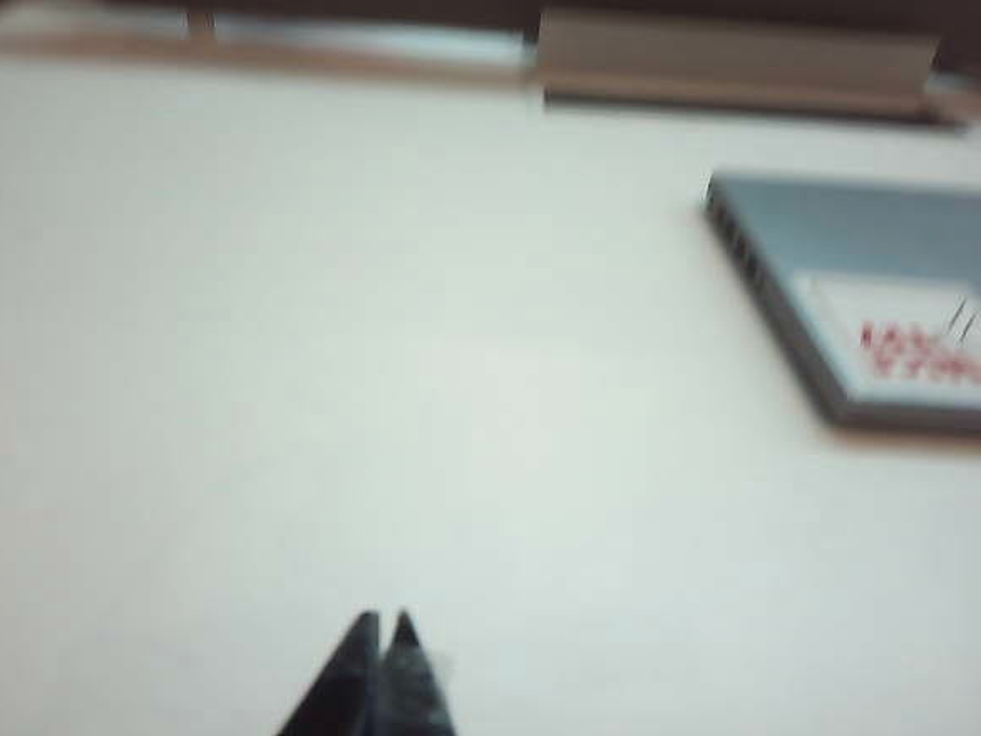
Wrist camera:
Query: How far in front of the tool tip does the white sticker near x=901, y=338 sit along the tool axis, ignoring sideways offset?
Result: Approx. 241 mm.
Query: For alignment with the white sticker near x=901, y=338, is a left correction of the hand required? Answer yes or no.
Result: No.
Query: How far left/right must the TCP travel to sit in line with the laptop near x=864, y=275?
Result: 215 mm to the right.
